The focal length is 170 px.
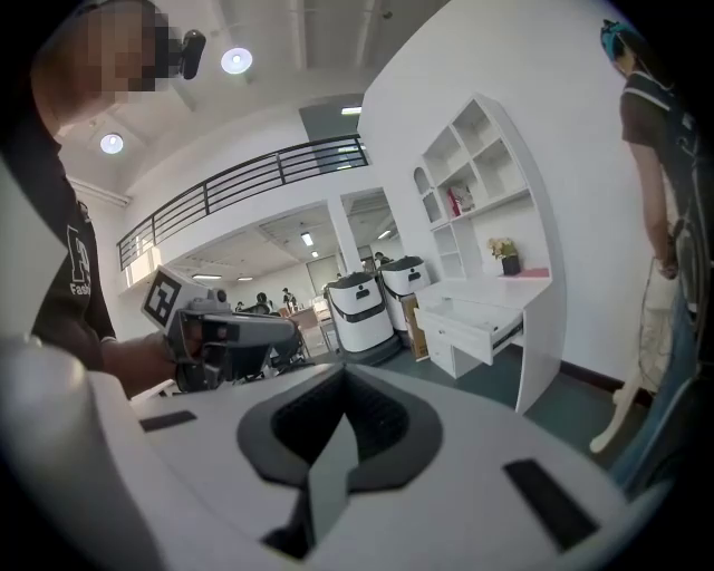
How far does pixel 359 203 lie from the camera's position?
11.318ft

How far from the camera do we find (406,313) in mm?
1664

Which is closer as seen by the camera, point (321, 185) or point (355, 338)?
point (355, 338)

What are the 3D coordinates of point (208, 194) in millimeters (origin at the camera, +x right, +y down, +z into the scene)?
(-2682, -1647, 2382)

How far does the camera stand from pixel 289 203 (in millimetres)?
2468

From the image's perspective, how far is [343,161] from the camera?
108.98 inches

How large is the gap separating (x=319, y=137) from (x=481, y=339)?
4018 millimetres

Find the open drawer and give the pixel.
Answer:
(482, 329)

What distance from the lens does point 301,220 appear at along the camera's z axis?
139.68 inches

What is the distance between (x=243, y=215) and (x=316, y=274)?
3662mm

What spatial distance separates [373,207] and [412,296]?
116.48 inches

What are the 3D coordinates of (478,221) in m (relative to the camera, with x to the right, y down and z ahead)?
(1.100, -0.530, 1.217)

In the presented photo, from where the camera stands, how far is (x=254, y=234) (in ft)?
10.449

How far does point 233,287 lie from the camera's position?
18.345 ft

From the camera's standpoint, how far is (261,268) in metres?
5.651

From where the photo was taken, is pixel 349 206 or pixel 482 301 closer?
pixel 482 301

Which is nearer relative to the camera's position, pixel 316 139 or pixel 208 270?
pixel 316 139

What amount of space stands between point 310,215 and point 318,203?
94.6 cm
